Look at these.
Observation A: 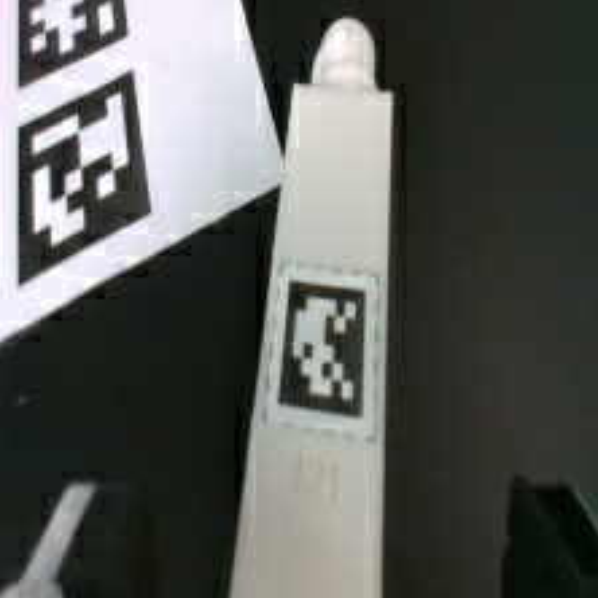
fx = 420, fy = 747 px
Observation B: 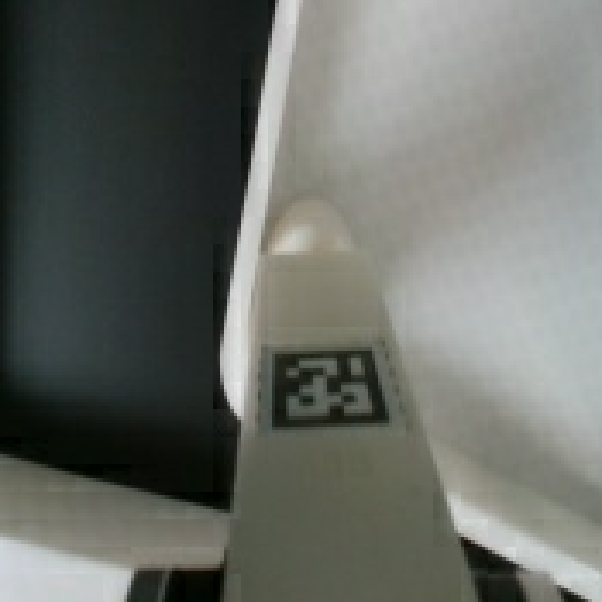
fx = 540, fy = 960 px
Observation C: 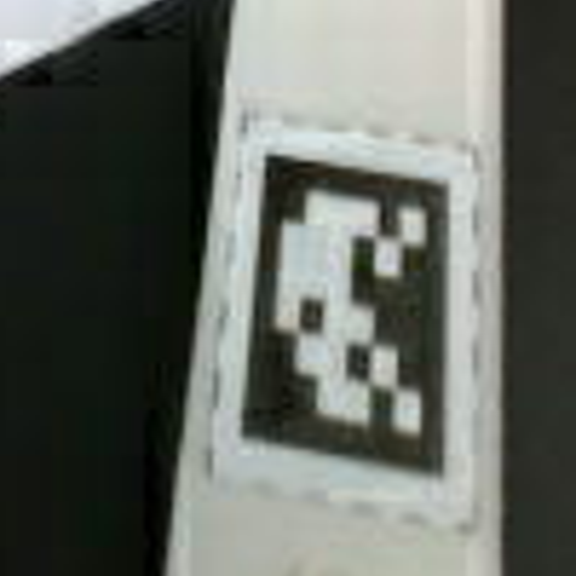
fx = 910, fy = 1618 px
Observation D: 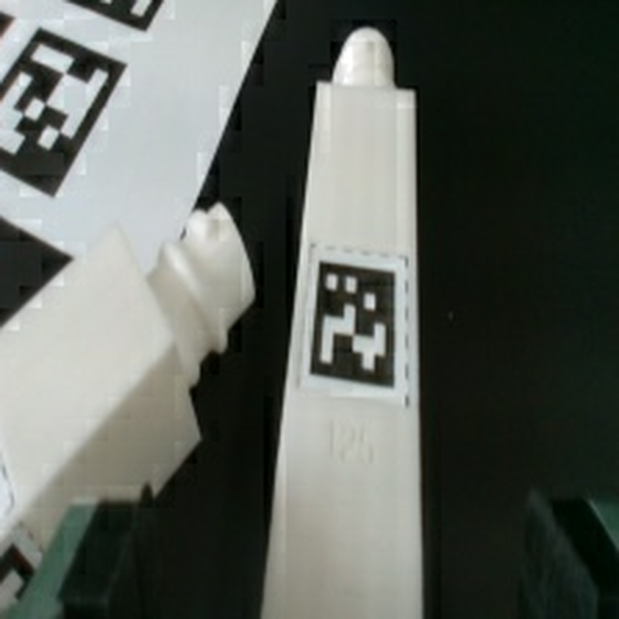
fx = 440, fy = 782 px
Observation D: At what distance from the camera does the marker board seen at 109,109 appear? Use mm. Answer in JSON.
{"result_mm": 181}
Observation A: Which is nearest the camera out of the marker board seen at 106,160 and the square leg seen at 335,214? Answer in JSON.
{"result": "square leg"}
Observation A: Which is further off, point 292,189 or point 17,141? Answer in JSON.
{"result": "point 17,141"}
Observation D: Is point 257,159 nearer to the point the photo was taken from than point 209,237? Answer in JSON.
{"result": false}
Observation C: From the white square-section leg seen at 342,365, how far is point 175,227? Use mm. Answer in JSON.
{"result_mm": 48}
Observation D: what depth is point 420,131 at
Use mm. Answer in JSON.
{"result_mm": 176}
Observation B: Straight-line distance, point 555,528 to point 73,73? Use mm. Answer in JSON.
{"result_mm": 196}
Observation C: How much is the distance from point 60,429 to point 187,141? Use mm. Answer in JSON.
{"result_mm": 32}
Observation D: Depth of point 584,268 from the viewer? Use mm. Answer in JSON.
{"result_mm": 152}
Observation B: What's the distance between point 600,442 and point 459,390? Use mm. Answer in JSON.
{"result_mm": 55}
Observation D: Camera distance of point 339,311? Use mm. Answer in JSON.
{"result_mm": 108}
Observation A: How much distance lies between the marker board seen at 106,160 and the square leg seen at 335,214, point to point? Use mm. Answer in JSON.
{"result_mm": 103}
